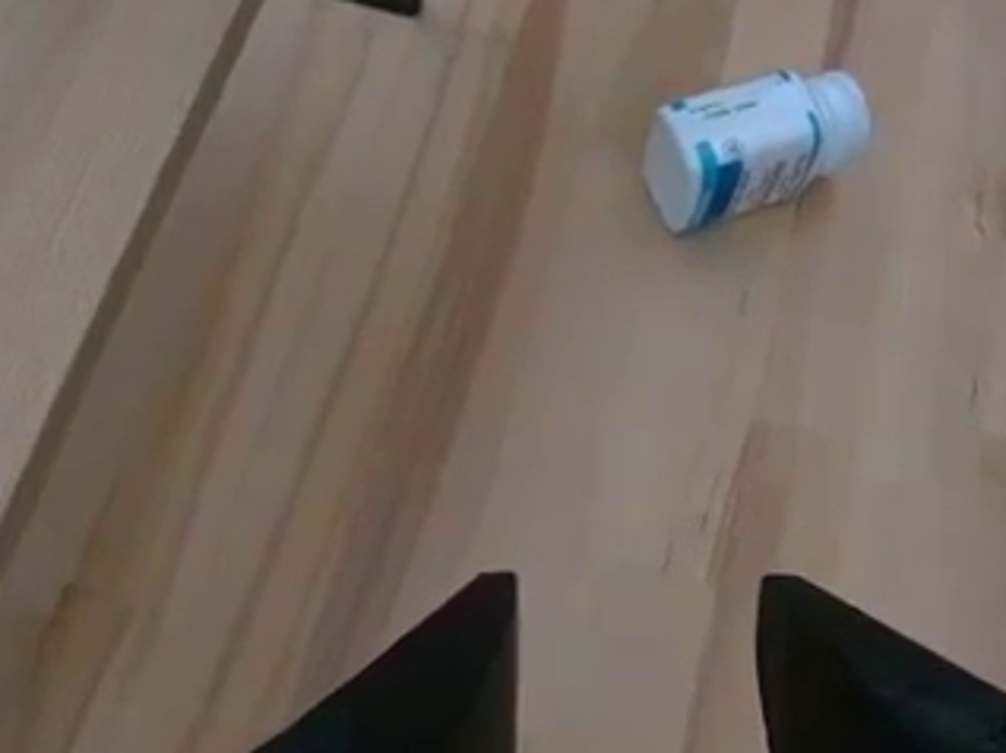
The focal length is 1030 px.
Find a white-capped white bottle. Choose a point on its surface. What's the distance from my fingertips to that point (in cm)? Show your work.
Where the fingertips would meet: pixel (655, 633), depth: about 11.0 cm
White-capped white bottle: pixel (748, 140), depth: about 39.0 cm
Forward = object depth - fingertip depth = 39.0 - 11.0 = 28.0 cm
Right of the fingertips: about 6.1 cm
Down from the fingertips: about -13.8 cm
Total distance = sqrt(forward^2 + right^2 + down^2) = sqrt(28.0^2 + 6.1^2 + (-13.8)^2) = 31.8 cm
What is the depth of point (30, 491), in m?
0.240
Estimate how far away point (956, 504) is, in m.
0.404
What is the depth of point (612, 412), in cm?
40.5
